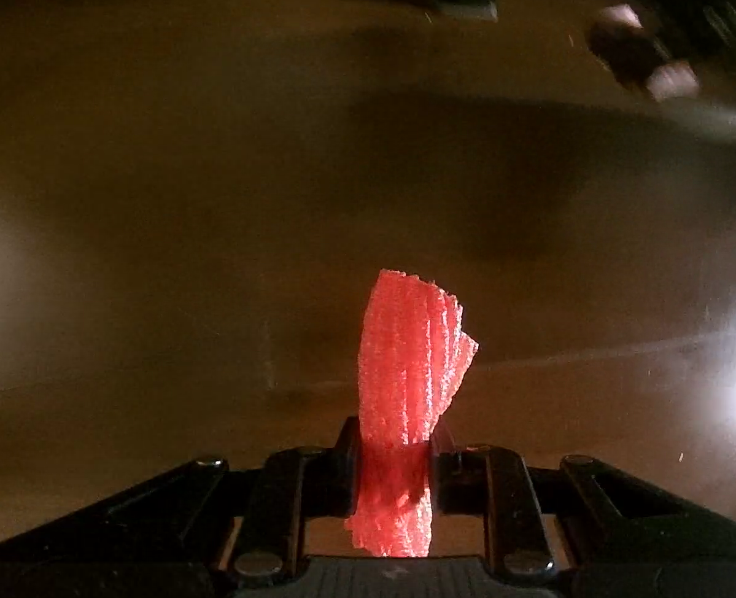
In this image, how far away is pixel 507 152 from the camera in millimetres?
209

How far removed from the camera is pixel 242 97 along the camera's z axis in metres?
0.203

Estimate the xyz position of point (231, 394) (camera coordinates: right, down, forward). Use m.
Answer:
(-0.060, 0.041, 0.193)

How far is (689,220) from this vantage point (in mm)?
215

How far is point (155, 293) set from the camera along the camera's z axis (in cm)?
19.3

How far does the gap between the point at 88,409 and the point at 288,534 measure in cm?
17.1

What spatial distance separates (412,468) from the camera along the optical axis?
11.3 cm

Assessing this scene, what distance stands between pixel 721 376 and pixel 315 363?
232 millimetres

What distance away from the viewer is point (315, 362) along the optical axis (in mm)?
196

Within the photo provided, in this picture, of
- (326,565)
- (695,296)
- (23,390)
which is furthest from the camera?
(695,296)

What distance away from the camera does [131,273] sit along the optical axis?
7.61 inches

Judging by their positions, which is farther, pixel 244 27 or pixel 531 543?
pixel 244 27

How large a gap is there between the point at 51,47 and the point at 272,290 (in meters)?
0.215

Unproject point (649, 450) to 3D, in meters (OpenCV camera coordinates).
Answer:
(0.150, 0.081, 0.204)

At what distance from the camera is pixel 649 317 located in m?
0.209

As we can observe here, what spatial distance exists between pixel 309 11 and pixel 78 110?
134mm

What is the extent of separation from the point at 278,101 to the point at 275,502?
184mm

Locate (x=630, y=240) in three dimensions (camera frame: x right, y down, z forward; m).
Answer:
(0.136, -0.032, 0.211)

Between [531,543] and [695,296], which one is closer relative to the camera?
[531,543]

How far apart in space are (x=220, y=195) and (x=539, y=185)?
15.1 centimetres

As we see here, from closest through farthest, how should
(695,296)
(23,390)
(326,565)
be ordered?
(326,565) → (23,390) → (695,296)

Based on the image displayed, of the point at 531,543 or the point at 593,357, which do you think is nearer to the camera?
the point at 531,543

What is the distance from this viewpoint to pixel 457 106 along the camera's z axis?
20.9cm
